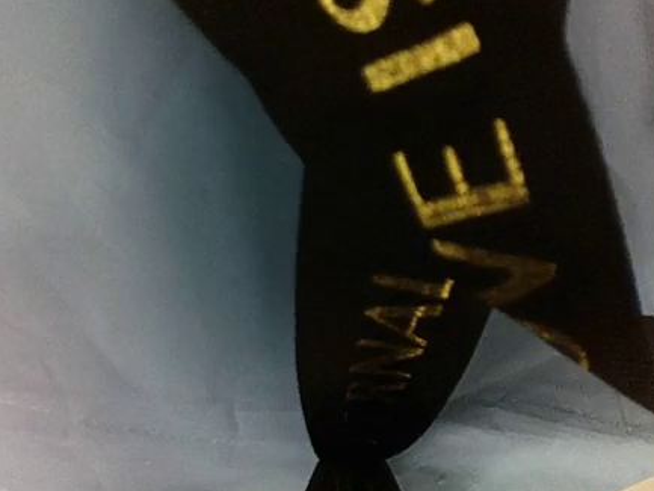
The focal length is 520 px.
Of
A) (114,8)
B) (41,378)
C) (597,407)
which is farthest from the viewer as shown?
(597,407)

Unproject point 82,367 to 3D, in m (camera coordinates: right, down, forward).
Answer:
(-0.044, 0.023, 0.086)

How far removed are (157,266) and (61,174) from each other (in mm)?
21

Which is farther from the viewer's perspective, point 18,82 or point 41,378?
point 41,378

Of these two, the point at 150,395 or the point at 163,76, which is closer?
the point at 163,76

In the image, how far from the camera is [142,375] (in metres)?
0.088

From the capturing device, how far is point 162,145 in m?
0.071

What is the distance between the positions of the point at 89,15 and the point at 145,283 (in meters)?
0.042

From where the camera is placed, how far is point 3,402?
8.7 centimetres

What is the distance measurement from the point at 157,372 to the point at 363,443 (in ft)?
0.139

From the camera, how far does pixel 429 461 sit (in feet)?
0.371

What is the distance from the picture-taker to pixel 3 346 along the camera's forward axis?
3.22 inches

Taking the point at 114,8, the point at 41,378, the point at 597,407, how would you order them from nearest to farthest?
the point at 114,8 → the point at 41,378 → the point at 597,407

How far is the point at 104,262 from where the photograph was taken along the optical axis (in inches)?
3.06

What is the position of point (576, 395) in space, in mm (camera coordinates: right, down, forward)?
(60, 37, 114)

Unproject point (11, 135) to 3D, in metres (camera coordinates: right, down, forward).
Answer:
(-0.047, -0.016, 0.066)

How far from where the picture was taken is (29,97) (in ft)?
0.212

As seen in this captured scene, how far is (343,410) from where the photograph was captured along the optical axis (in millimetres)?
95

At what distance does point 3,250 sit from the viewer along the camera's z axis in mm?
74

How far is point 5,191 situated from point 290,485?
0.084m

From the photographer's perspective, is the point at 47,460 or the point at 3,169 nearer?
the point at 3,169

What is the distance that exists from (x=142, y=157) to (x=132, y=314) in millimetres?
27
